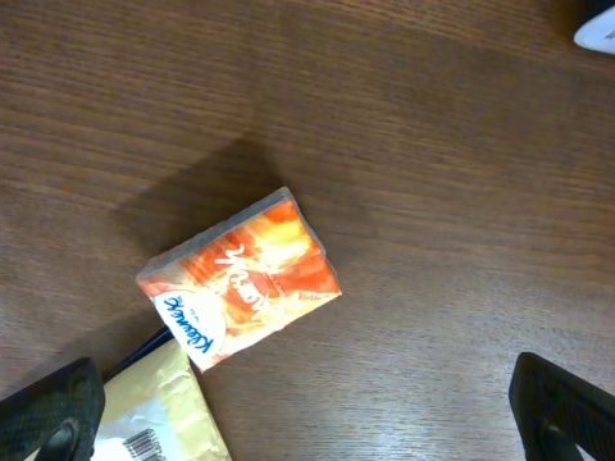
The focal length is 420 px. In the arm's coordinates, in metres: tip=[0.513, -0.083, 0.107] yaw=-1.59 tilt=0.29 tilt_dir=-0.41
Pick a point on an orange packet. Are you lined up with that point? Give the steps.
Orange packet: at (245, 279)
Spot straight below the gripper: (285, 275)
Offset right in the image ≈ -0.017 m
Offset up in the image ≈ -0.001 m
Image right, in the arm's axes = (cos(yaw), sin(yaw)) = (cos(-1.59), sin(-1.59)) = (-0.019, -1.000)
Image up, in the arm's axes = (-sin(yaw), cos(yaw)) = (1.000, -0.019)
Move = offset right · image right + offset up · image up = -0.017 · (-0.019, -1.000) + (-0.001) · (1.000, -0.019) = (-0.001, 0.017) m
Target = tip + move = (0.513, -0.083) + (-0.001, 0.017) = (0.512, -0.066) m
Length of the move = √((-0.001)² + 0.017²) = 0.017 m
Lined up (within 0.02 m)? 0.017 < 0.02, so yes
